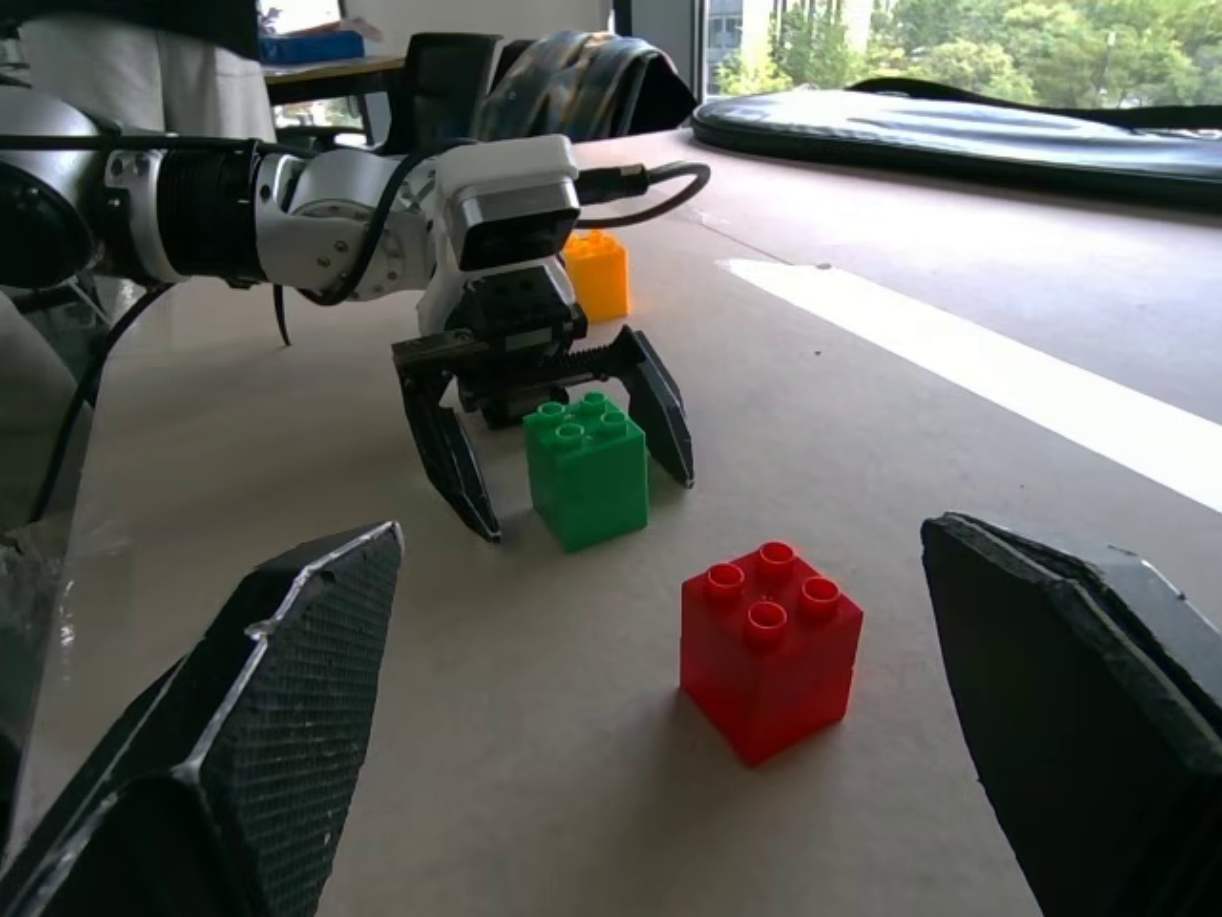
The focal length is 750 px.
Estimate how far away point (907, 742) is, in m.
0.177
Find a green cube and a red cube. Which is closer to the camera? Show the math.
Green cube: pixel (587, 457), depth ≈ 23.4 cm
Red cube: pixel (770, 625), depth ≈ 16.9 cm
Comparison: 16.9 < 23.4
Answer: red cube
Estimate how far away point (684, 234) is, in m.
0.529
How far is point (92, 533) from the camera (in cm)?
27.1
